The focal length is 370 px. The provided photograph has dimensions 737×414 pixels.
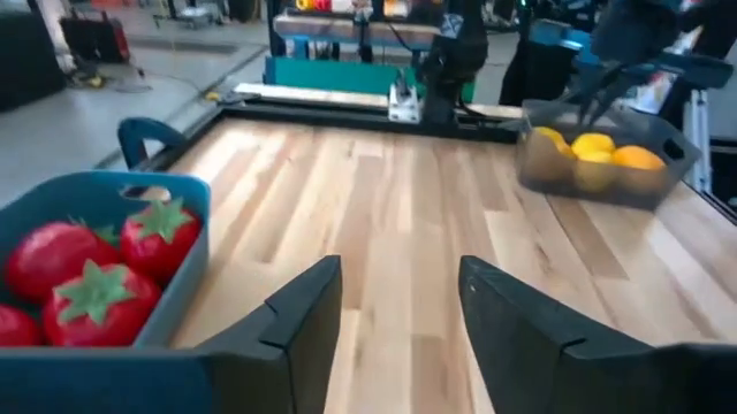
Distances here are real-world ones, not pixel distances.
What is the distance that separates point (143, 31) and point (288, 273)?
609.9 cm

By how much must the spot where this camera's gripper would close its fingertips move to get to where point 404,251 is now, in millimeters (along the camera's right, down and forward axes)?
(25, 24, 279)

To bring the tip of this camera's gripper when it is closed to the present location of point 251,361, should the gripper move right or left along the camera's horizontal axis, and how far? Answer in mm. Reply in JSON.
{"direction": "left", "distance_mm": 23}

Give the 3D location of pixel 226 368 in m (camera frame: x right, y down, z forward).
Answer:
(-0.014, 0.015, 0.035)

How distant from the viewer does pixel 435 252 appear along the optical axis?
1.278ft

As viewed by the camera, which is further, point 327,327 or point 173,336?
point 173,336

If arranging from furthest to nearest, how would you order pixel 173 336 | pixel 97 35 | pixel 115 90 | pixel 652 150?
pixel 97 35 → pixel 115 90 → pixel 652 150 → pixel 173 336

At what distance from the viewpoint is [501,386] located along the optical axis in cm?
7.9

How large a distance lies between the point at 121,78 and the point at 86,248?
412.2cm

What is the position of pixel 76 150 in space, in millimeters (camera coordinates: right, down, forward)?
(-1902, -388, 2385)

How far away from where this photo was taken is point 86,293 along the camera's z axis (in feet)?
0.775

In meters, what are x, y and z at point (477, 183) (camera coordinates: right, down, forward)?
(0.145, -0.036, 0.510)

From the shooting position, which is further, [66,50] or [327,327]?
[66,50]

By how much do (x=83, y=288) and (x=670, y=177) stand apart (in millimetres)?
598

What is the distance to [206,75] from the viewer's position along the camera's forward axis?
12.352ft

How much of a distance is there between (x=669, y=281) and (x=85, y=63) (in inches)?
191.49

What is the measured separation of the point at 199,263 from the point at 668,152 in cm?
59.1

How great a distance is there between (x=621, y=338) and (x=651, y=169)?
497mm

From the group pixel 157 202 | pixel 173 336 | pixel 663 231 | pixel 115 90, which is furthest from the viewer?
pixel 115 90

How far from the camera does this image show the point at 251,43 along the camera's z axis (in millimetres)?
4998

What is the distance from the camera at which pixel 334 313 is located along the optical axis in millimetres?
89

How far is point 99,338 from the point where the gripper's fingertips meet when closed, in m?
0.219

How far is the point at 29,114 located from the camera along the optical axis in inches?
109.08

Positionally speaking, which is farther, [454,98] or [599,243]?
[454,98]

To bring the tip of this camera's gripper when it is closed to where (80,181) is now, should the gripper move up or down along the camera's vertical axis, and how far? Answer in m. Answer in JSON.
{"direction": "up", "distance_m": 0.045}

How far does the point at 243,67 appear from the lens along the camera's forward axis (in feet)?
13.345

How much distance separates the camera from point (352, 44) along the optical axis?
173.1 centimetres
